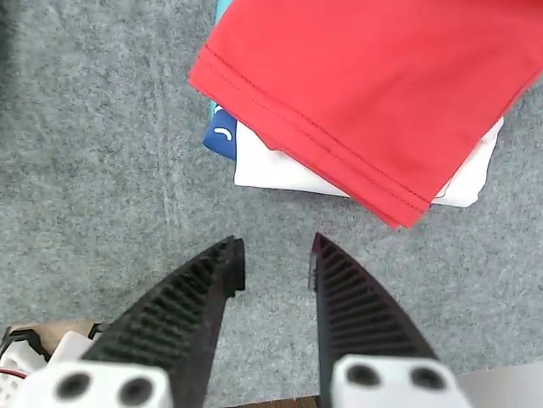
Question: Roughly how much farther back than the red shirt at x=374, y=94 is point x=293, y=213?
Answer: 8.0 cm

Question: From where this photo was taken, how far away is point x=423, y=133?
Answer: 20.2 cm

Question: When you look at this photo, can you tell me which of the two, point x=266, y=304 or point x=400, y=100, is positioned farther away from the camera that took it?
Answer: Point x=266, y=304

Question: Would you say point x=374, y=382 or point x=388, y=144 is farther from the camera?
Answer: Point x=388, y=144

Question: Find the depth of point x=222, y=367.
Answer: 30.0 cm

